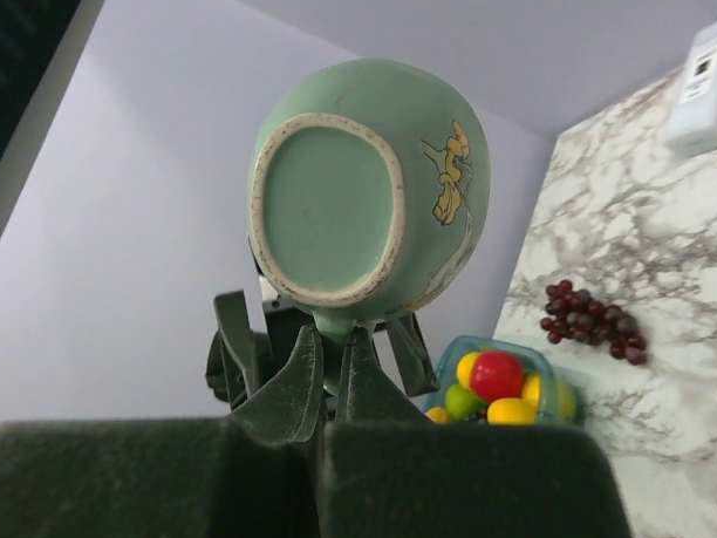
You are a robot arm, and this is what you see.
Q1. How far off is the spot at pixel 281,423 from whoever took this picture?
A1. 73 mm

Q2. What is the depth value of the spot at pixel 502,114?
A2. 979 mm

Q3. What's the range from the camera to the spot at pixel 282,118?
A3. 116 mm

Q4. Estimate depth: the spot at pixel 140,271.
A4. 824 mm

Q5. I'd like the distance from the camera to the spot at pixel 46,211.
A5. 806 mm

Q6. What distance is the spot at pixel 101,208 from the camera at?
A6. 821 mm

